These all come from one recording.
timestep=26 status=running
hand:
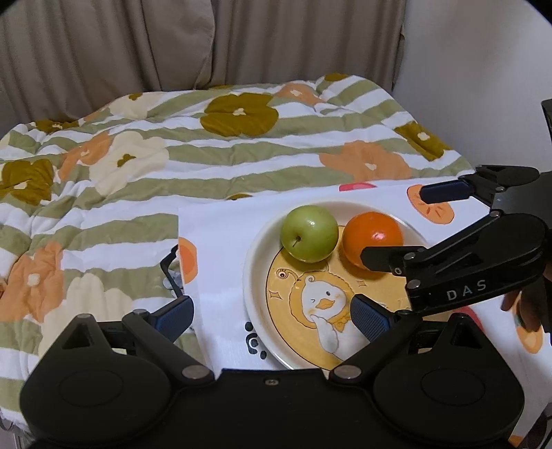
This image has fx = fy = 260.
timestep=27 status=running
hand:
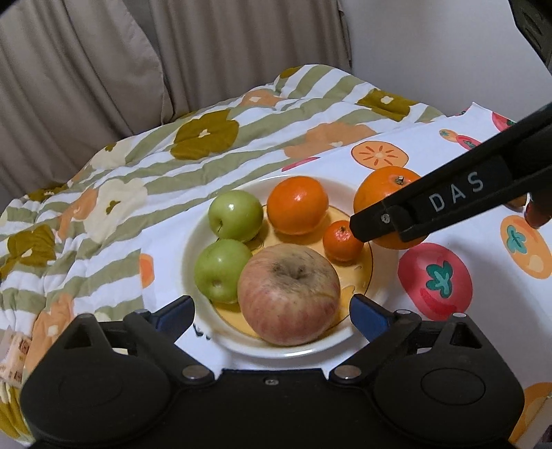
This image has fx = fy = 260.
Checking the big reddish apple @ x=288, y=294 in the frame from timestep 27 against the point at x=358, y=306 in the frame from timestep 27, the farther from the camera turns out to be the big reddish apple @ x=288, y=294 in the frame from timestep 27.
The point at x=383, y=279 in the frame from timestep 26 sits 24.7cm from the camera.
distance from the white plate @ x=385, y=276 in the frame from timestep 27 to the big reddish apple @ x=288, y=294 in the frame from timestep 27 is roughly 9.2cm
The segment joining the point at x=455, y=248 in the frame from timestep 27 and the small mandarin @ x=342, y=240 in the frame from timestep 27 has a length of 13.2cm.
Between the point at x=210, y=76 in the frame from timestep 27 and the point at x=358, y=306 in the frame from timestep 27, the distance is 131.2cm.
